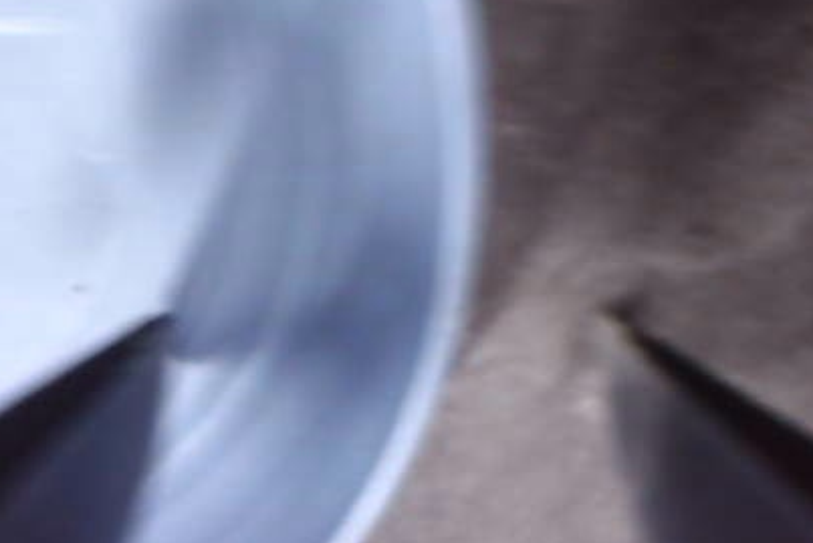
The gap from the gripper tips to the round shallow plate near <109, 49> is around 0.058 metres.
